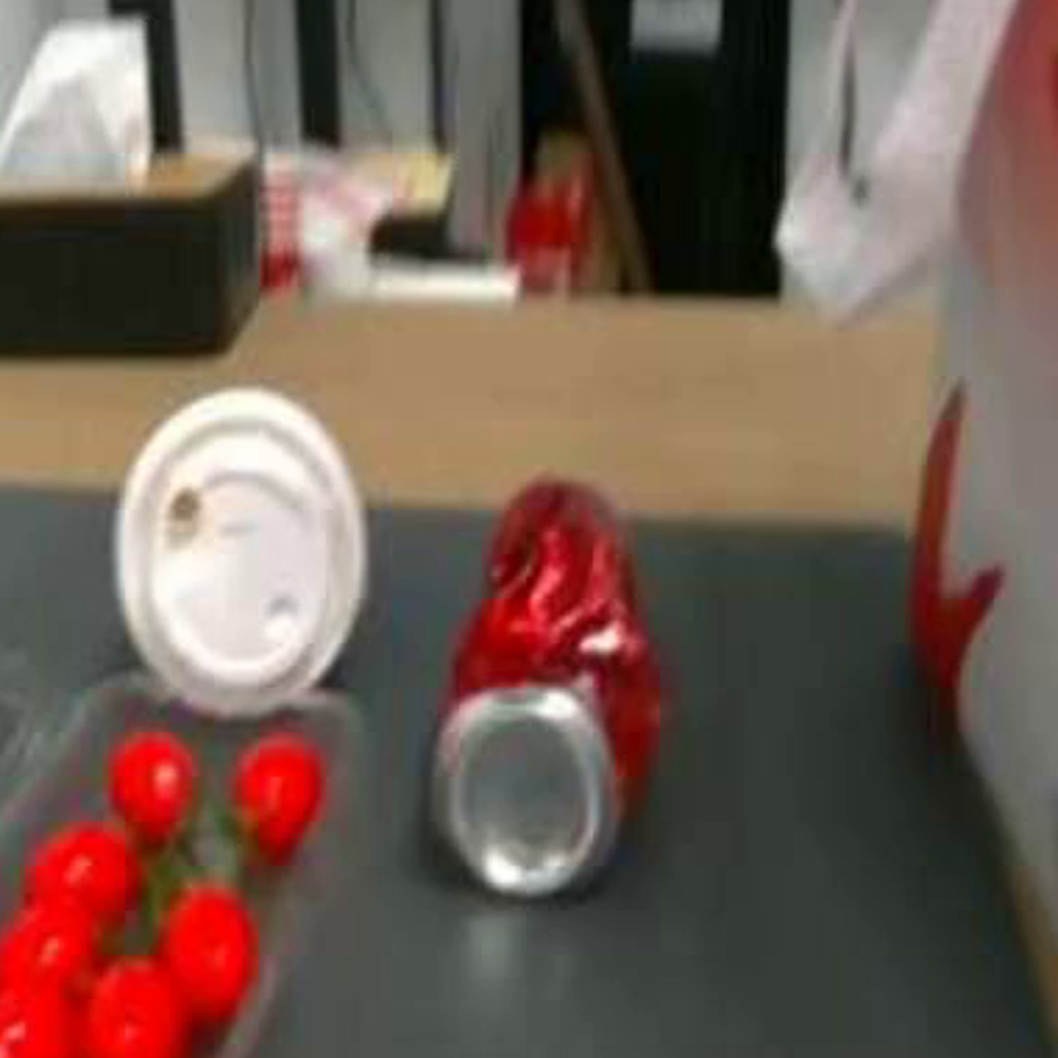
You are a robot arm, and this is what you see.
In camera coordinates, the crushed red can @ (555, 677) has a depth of 439 mm.
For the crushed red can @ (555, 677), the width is 70 mm.
